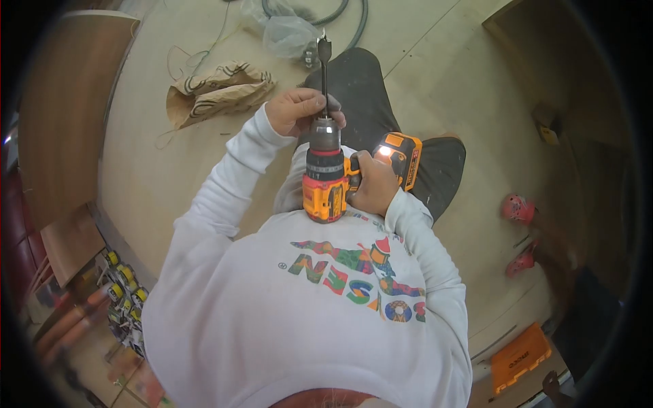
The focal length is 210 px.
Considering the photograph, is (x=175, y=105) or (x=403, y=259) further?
(x=175, y=105)

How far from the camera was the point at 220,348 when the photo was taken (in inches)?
4.98

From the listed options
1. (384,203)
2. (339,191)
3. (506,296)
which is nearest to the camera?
(339,191)

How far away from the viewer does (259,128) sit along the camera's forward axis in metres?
0.248

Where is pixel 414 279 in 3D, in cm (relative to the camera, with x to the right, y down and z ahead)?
(15.2, 11.7, 29.6)

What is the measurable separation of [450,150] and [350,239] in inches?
15.65

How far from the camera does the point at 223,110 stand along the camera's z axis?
0.581 meters

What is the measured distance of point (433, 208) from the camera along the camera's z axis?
44.6 cm

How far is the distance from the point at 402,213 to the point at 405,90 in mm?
464

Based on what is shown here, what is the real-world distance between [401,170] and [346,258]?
0.701 ft

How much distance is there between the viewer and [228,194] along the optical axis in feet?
0.966

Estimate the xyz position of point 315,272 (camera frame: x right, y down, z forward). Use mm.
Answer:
(-4, 73, 224)

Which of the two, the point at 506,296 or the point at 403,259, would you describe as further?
the point at 506,296

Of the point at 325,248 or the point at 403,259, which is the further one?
the point at 403,259

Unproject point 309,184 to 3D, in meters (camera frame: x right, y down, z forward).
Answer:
(-0.014, -0.032, 0.289)

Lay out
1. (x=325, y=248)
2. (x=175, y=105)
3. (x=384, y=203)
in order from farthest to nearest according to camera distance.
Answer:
(x=175, y=105)
(x=384, y=203)
(x=325, y=248)

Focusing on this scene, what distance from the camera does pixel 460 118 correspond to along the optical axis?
0.519m

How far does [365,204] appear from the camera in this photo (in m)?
0.337

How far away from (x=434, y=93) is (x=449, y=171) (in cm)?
27.9

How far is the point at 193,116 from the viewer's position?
0.481m

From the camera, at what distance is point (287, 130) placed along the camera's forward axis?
10.03 inches

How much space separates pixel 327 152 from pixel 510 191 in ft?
2.585

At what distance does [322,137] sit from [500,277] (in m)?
1.138
